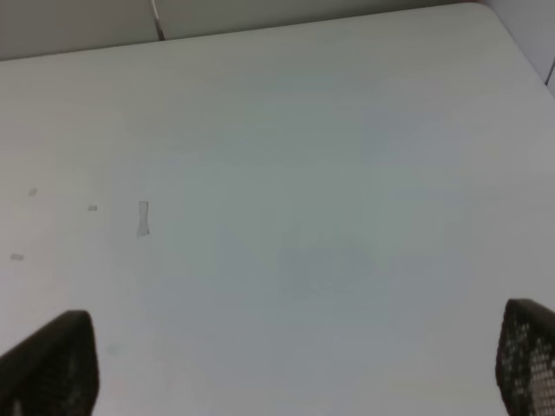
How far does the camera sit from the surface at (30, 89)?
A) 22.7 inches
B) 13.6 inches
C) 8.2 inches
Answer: A)
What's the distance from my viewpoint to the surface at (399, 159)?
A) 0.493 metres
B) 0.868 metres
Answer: A)
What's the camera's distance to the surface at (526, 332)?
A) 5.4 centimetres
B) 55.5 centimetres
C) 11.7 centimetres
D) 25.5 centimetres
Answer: C)
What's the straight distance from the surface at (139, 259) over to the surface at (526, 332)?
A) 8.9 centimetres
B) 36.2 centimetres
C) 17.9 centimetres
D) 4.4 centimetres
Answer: B)
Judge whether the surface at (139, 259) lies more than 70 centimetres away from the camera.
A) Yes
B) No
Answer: B)
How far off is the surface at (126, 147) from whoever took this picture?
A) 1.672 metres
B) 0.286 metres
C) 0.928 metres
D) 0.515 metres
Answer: D)
